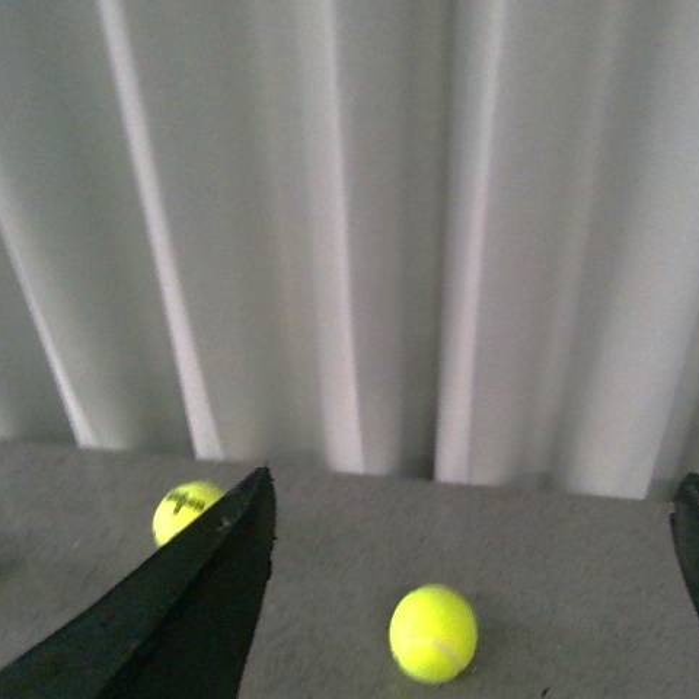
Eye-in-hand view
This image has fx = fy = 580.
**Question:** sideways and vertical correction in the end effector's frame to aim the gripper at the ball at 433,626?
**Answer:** 0.2 cm right, then 31.7 cm down.

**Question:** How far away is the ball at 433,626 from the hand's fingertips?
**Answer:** 37.1 cm.

